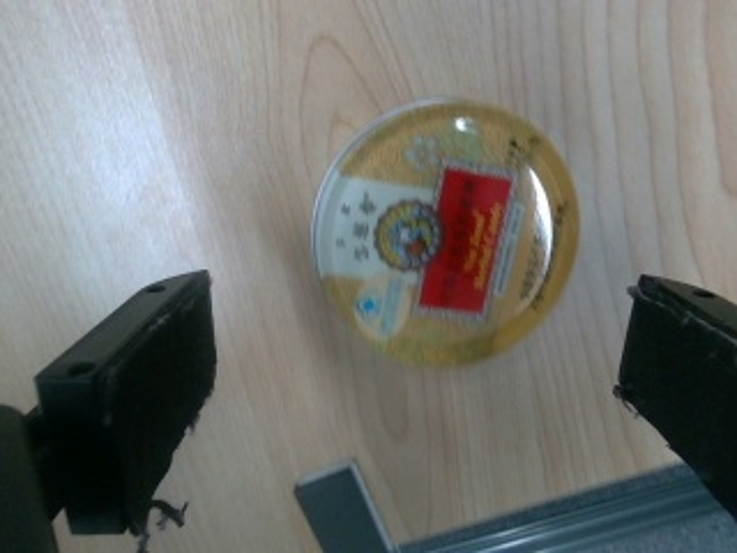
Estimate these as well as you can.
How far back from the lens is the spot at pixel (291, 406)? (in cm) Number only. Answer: 16
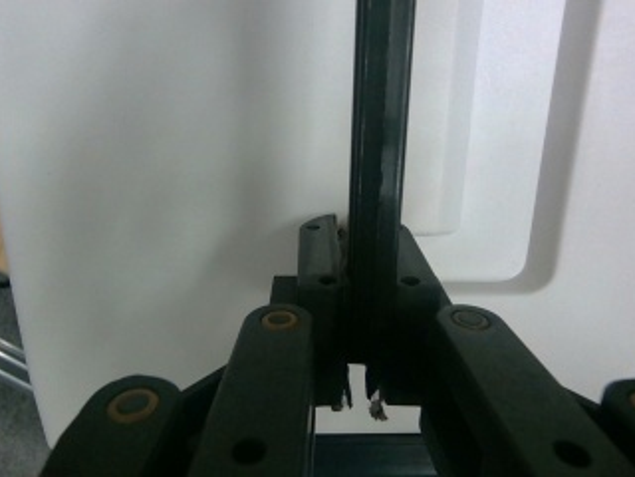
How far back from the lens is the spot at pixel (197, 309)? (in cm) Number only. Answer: 17
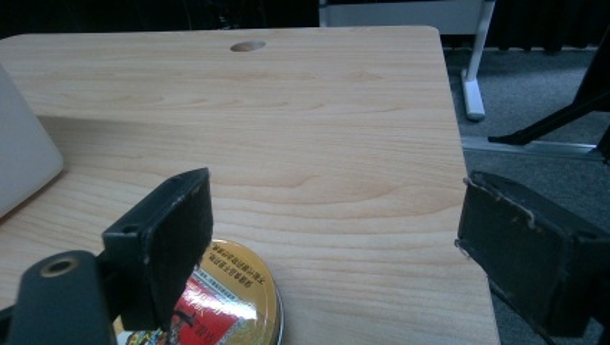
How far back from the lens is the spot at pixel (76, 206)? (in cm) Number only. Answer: 20
